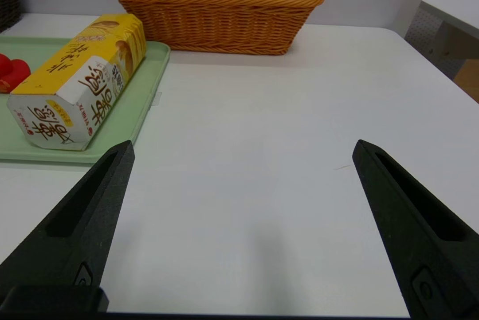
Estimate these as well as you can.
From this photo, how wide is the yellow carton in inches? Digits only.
2.9
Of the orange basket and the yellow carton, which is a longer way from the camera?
orange basket
